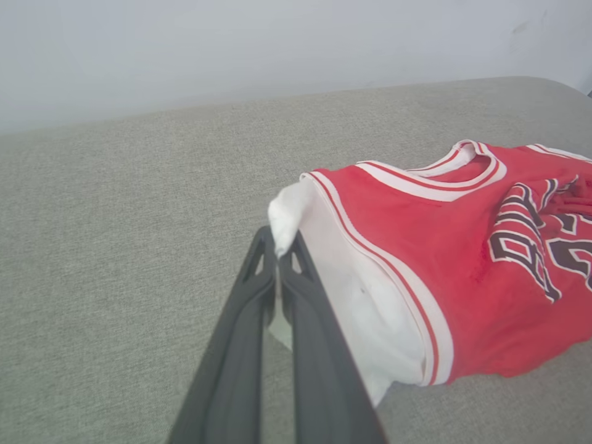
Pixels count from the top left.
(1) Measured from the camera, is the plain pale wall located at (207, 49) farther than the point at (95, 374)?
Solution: yes
